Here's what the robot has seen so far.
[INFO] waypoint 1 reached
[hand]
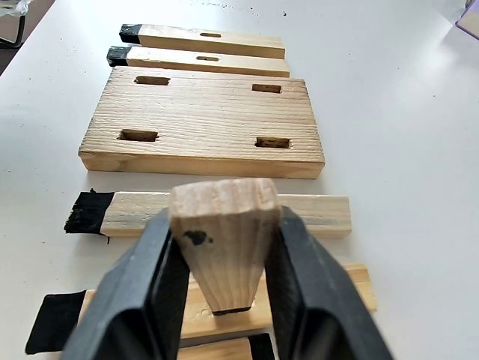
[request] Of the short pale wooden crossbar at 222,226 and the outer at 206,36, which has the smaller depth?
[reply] The short pale wooden crossbar.
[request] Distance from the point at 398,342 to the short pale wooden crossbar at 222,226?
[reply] 0.199 metres.
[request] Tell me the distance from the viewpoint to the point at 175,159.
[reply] 0.196 metres.
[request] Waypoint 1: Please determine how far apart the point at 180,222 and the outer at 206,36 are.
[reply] 0.343 metres.
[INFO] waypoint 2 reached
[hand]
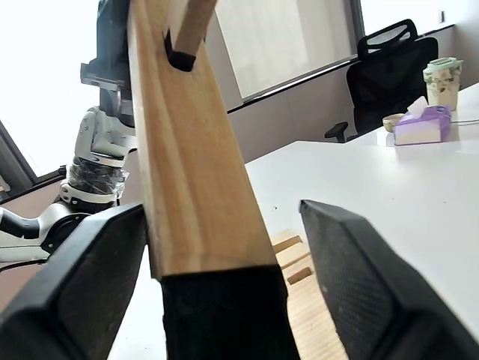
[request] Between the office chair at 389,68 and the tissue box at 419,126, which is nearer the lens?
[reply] The tissue box.
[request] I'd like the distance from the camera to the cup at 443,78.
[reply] 0.646 metres.
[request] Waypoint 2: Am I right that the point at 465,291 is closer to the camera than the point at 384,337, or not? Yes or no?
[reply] No.
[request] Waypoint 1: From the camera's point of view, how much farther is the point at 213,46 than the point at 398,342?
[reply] 0.141 metres.
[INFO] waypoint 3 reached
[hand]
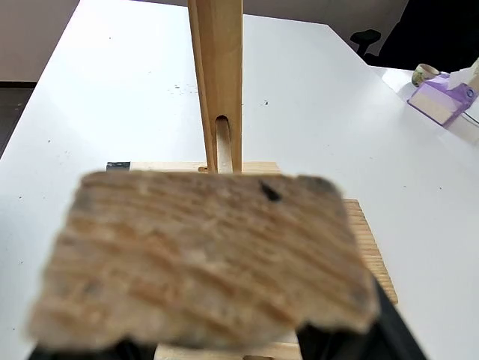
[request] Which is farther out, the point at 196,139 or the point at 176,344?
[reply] The point at 196,139.
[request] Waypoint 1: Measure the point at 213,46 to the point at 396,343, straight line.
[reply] 0.379 metres.
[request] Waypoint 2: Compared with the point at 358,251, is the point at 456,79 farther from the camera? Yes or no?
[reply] Yes.
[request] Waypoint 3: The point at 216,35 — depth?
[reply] 0.085 metres.
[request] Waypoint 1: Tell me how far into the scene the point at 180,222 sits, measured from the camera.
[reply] 0.064 metres.
